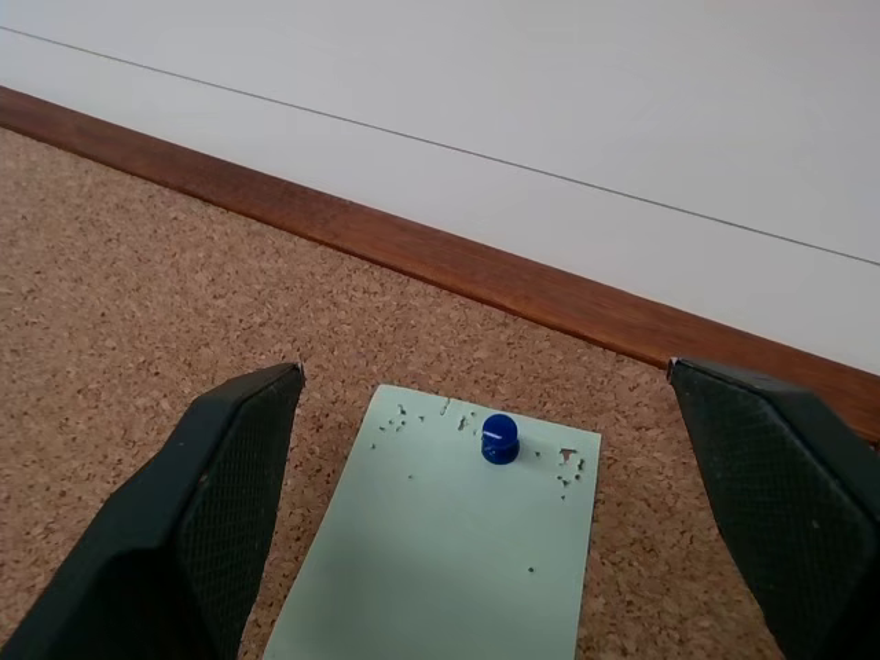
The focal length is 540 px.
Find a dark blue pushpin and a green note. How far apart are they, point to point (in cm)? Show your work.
Dark blue pushpin: pixel (498, 436), depth ≈ 11.0 cm
Green note: pixel (454, 543), depth ≈ 10.4 cm
Offset in the image plane ≈ 2.2 cm
Depth offset = 11.0 - 10.4 = 0.6 cm
Straight-line distance = √(offset in the image plane² + depth offset²) = √(2.2² + 0.6²) = 2.3 cm
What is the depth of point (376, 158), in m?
0.20
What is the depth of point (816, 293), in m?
0.16
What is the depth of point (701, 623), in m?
0.09
